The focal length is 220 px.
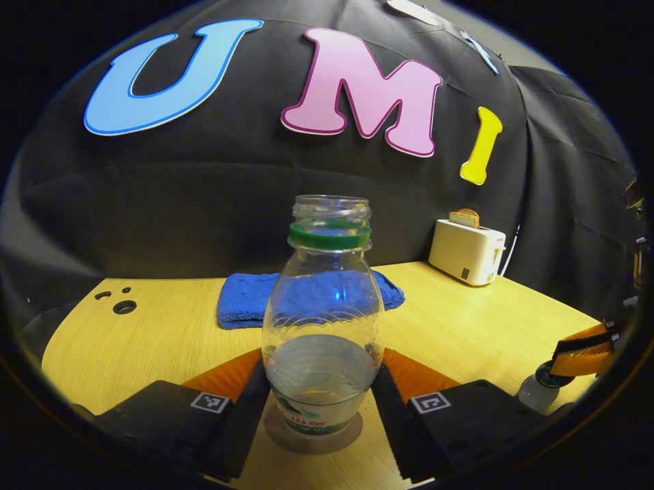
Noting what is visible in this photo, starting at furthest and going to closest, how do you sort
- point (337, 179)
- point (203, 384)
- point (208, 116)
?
1. point (337, 179)
2. point (208, 116)
3. point (203, 384)

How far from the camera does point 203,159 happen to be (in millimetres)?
298

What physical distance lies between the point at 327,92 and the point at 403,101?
0.568ft

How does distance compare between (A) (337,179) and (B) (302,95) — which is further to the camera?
(A) (337,179)

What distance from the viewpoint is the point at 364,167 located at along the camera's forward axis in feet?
1.35

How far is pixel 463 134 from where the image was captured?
1.451ft

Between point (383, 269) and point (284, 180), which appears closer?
point (284, 180)

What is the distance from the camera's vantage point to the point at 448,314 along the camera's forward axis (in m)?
0.35

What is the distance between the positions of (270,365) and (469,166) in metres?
0.69

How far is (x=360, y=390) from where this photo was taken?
8.8cm

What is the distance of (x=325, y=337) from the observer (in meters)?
0.09

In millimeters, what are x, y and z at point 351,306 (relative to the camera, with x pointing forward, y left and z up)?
(89, -10, -29)

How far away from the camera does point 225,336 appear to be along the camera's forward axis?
10.44 inches

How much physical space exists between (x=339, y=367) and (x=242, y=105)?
1.324 feet

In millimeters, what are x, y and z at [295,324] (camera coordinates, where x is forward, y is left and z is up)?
(88, 14, -38)

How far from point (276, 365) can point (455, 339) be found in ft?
1.05

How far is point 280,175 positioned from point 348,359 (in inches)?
13.85

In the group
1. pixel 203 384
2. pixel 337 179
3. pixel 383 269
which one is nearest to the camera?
pixel 203 384

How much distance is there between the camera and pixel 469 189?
0.55 metres

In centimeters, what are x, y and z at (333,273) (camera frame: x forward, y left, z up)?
(9.0, -0.3, -1.3)

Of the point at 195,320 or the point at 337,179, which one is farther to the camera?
the point at 337,179

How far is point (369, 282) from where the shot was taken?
3.88 inches

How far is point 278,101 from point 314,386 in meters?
0.41
